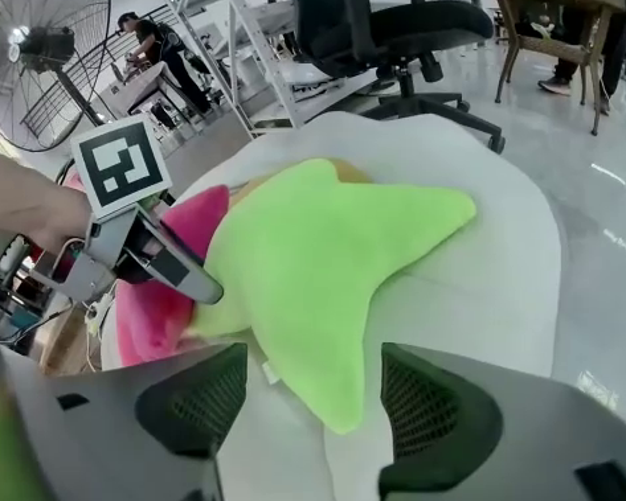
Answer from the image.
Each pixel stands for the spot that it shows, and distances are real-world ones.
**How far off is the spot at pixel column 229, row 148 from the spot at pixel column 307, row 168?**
1.24 meters.

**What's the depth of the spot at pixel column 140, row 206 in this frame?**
0.13 meters.

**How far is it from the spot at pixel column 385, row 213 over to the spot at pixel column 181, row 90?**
2.38 meters.

